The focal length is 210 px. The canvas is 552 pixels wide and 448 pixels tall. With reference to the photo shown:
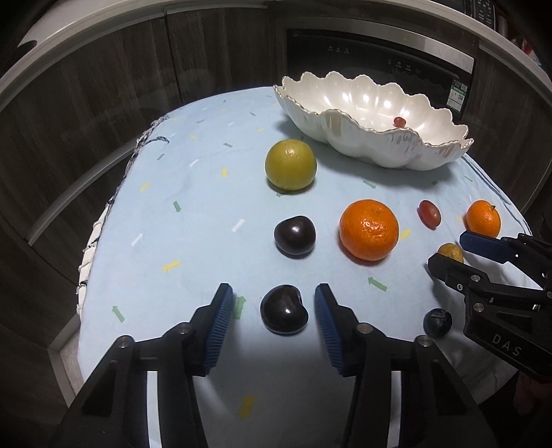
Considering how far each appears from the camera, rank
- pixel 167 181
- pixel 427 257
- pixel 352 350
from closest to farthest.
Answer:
1. pixel 352 350
2. pixel 427 257
3. pixel 167 181

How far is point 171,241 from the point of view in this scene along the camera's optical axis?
0.164m

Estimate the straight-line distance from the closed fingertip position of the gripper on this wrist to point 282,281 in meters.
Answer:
0.013

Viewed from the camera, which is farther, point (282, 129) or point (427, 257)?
point (282, 129)

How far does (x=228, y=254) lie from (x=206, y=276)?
0.023 meters

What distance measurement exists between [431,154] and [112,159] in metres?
0.636

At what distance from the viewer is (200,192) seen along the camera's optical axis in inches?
7.90

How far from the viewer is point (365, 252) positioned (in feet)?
0.430

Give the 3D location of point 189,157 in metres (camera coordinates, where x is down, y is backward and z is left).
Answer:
(-0.098, -0.243, 0.107)

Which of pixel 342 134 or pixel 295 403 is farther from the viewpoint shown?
pixel 342 134

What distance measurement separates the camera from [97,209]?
1.428 feet

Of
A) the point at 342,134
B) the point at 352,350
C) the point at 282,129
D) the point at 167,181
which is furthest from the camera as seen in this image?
the point at 282,129

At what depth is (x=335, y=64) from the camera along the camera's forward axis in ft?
1.586

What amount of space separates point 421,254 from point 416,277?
24mm

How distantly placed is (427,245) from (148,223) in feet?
0.846

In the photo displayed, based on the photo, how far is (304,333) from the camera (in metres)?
0.119

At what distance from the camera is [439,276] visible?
121 millimetres

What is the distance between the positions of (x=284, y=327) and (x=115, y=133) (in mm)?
569

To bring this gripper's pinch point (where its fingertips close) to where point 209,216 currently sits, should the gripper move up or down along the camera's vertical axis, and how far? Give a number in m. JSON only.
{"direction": "up", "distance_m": 0.051}

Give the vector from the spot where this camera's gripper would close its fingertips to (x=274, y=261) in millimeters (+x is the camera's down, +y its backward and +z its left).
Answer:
(-15, -20, -2)

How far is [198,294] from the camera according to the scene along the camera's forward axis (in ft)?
0.445

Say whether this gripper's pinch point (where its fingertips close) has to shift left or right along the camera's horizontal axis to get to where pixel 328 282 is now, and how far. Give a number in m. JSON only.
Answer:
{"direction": "right", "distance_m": 0.038}

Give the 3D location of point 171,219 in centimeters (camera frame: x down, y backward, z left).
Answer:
(-1.4, -18.0, 9.3)

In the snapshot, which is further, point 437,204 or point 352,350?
point 437,204

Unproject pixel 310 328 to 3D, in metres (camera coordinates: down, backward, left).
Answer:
(0.058, -0.120, -0.023)

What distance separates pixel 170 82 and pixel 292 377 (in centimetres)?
63.6

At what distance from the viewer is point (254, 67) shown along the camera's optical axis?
0.554 m
